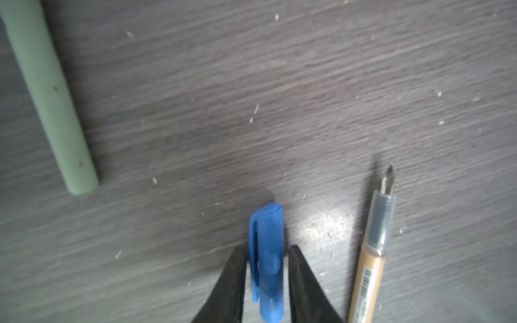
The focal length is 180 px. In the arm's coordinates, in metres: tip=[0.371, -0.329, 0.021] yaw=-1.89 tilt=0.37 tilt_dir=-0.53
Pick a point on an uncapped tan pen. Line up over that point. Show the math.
Uncapped tan pen: pixel (375, 252)
Going straight down, the gripper lands at: (263, 258)
Gap right in the image ≈ 0.059 m
Gap up in the image ≈ 0.002 m
Image right, in the arm's axes = (cos(yaw), sin(yaw)) = (cos(-1.89), sin(-1.89)) = (-0.314, -0.949)
Image up, in the arm's axes = (-sin(yaw), cos(yaw)) = (0.949, -0.314)
Move = gap right * image right + gap up * image up = 0.059 * (-0.314, -0.949) + 0.002 * (0.949, -0.314) = (-0.017, -0.057) m
New position = tip + move = (0.371, -0.329) + (-0.017, -0.057) = (0.354, -0.386) m
Distance to move = sqrt((-0.017)^2 + (-0.057)^2) = 0.059 m
Already lined up (within 0.02 m)? 0.059 >= 0.02, so no
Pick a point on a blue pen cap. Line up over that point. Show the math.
Blue pen cap: pixel (268, 237)
Going straight down, the gripper lands at: (263, 258)
Gap right in the image ≈ 0.002 m
Gap up in the image ≈ 0.013 m
Image right, in the arm's axes = (cos(yaw), sin(yaw)) = (cos(-1.89), sin(-1.89)) = (-0.314, -0.949)
Image up, in the arm's axes = (-sin(yaw), cos(yaw)) = (0.949, -0.314)
Move = gap right * image right + gap up * image up = 0.002 * (-0.314, -0.949) + 0.013 * (0.949, -0.314) = (0.012, -0.006) m
New position = tip + move = (0.371, -0.329) + (0.012, -0.006) = (0.383, -0.335) m
Distance to move = sqrt(0.012^2 + (-0.006)^2) = 0.013 m
Already lined up (within 0.02 m)? 0.013 < 0.02, so yes
